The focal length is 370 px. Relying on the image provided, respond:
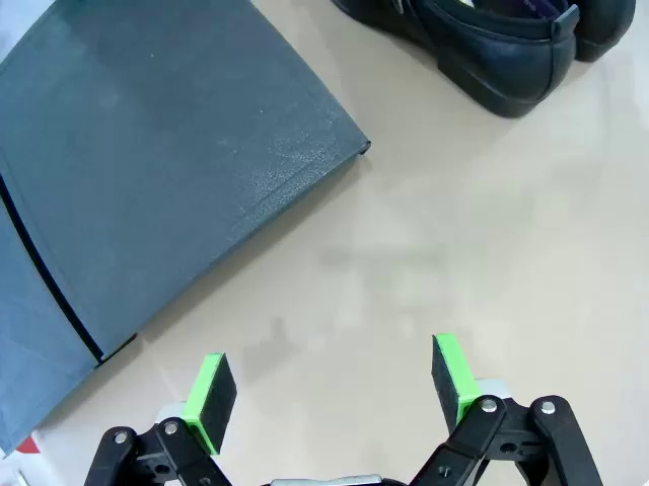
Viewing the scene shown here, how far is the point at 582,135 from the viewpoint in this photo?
226mm

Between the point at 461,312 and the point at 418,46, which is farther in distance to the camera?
the point at 418,46

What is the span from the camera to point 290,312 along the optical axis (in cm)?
24.9

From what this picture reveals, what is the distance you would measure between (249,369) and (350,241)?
115 millimetres

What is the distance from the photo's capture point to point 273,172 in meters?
0.191

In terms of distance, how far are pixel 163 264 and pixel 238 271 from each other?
0.227 feet

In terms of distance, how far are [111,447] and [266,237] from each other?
0.188 metres

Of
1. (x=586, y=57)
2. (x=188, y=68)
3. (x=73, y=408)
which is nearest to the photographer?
(x=188, y=68)

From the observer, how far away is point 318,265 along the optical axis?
0.818ft

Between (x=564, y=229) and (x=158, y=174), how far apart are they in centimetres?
26.8

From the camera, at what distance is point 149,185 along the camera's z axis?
0.192 m

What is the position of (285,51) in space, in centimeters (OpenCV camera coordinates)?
(-2.2, -11.1, 18.4)

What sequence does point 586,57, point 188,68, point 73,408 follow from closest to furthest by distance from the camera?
1. point 188,68
2. point 586,57
3. point 73,408

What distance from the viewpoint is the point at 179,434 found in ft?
0.300

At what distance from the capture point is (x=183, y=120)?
0.188m

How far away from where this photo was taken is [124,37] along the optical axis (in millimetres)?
180

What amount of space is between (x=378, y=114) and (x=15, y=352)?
13.19 inches

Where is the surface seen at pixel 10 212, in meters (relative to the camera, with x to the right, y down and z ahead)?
(-0.229, -0.027, 0.195)

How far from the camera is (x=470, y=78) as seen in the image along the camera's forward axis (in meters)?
0.213

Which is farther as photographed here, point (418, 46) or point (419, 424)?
point (418, 46)

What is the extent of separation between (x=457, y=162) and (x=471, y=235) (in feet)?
0.170

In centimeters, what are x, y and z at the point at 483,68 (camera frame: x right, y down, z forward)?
(9.4, -10.8, 18.7)

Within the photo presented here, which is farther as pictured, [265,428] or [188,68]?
[265,428]
